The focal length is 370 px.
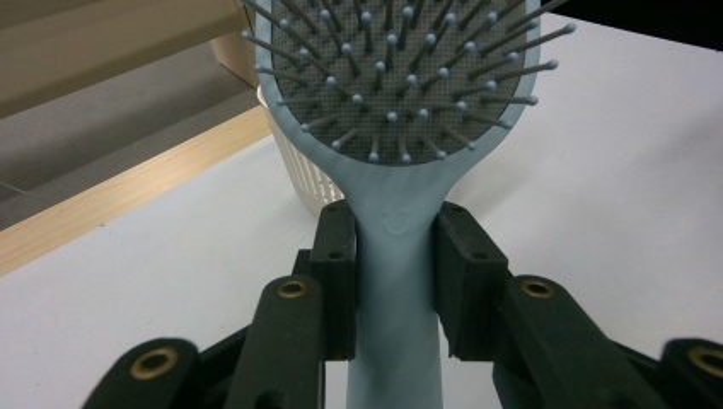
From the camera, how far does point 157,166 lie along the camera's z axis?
40.9 centimetres

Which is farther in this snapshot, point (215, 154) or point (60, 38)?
point (60, 38)

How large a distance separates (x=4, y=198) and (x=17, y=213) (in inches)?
5.25

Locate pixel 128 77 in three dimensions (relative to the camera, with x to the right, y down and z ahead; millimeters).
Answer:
(-1288, -705, 2031)

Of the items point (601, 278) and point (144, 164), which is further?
point (144, 164)

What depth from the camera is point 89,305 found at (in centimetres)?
26.5

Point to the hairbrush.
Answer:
(401, 128)

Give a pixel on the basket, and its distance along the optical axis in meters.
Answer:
(304, 174), 0.263 meters

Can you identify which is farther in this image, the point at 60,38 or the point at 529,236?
the point at 60,38

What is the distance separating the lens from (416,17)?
79 millimetres

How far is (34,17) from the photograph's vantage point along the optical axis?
109.2 cm

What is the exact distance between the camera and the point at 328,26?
78mm

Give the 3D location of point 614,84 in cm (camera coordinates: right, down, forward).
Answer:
(27.1, -12.9, 39.3)

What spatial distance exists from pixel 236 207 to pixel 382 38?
26.8cm

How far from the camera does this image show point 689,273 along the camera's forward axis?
24.0cm

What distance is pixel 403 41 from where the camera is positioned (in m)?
0.080

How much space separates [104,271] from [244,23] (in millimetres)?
1495

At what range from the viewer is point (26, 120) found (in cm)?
179.6

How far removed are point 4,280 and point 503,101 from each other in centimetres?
38.4
